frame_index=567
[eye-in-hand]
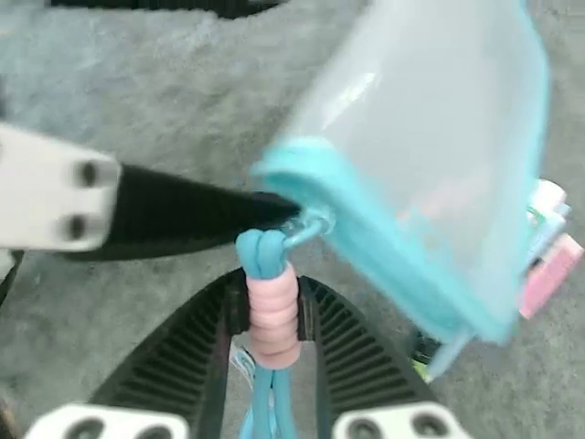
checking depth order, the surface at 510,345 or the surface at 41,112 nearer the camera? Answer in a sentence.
Depth-wise, of the surface at 510,345 and the surface at 41,112, the nearer is the surface at 41,112.
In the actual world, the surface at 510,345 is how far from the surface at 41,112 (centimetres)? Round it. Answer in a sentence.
As the crow flies, the surface at 510,345 to the surface at 41,112 is 31 centimetres.
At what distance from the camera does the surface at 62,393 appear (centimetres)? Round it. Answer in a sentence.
The surface at 62,393 lies at roughly 22 centimetres from the camera.
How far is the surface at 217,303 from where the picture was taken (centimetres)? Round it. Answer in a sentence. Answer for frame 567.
The surface at 217,303 has a depth from the camera of 11 centimetres.
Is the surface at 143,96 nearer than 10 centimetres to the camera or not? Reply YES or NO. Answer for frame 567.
NO.
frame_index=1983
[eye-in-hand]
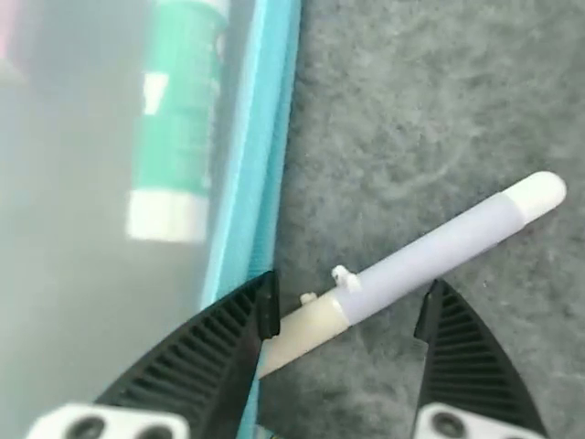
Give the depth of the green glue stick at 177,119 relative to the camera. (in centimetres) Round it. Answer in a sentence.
From where the picture was taken, the green glue stick at 177,119 is about 13 centimetres away.
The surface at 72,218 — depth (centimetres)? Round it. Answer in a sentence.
The camera sees the surface at 72,218 at a depth of 13 centimetres.
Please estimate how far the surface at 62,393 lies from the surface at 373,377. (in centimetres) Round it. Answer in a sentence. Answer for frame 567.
Measured in 3D, the distance from the surface at 62,393 to the surface at 373,377 is 21 centimetres.
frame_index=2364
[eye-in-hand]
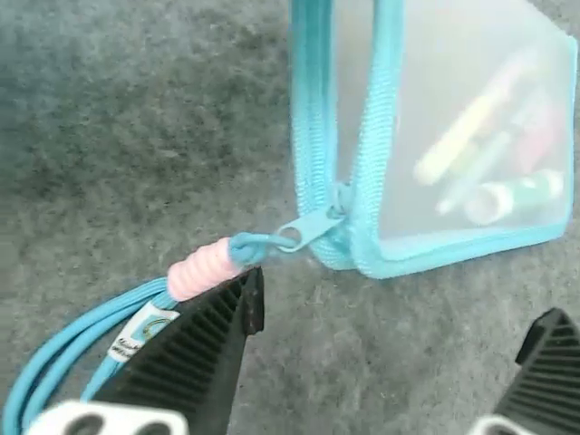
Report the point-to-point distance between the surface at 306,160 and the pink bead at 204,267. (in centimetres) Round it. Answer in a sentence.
The real-world distance between the surface at 306,160 and the pink bead at 204,267 is approximately 5 centimetres.
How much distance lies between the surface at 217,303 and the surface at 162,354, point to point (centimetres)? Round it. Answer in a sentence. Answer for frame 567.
The distance from the surface at 217,303 to the surface at 162,354 is 2 centimetres.
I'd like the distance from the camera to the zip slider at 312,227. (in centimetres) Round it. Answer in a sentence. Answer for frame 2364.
The depth at the zip slider at 312,227 is 13 centimetres.
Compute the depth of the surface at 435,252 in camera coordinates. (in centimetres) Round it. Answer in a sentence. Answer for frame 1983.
Seen from the camera, the surface at 435,252 lies at a depth of 12 centimetres.
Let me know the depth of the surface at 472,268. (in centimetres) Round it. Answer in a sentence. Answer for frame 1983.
From where the picture was taken, the surface at 472,268 is about 12 centimetres away.
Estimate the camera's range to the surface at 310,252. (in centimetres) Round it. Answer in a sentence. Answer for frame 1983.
The surface at 310,252 appears at a camera distance of 13 centimetres.
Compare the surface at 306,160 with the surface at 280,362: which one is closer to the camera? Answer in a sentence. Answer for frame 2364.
From the camera's viewpoint, the closer of the surface at 306,160 and the surface at 280,362 is the surface at 306,160.
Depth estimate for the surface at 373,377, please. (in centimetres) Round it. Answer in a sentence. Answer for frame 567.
The surface at 373,377 has a depth from the camera of 9 centimetres.
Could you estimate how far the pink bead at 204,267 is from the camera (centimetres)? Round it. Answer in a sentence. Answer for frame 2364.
The range from the camera to the pink bead at 204,267 is 15 centimetres.
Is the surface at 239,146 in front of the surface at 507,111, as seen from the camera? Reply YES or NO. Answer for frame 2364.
YES.
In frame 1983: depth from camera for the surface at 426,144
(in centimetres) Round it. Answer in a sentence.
The image puts the surface at 426,144 at a depth of 12 centimetres.
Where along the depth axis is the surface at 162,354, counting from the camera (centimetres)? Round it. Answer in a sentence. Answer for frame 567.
The depth of the surface at 162,354 is 9 centimetres.
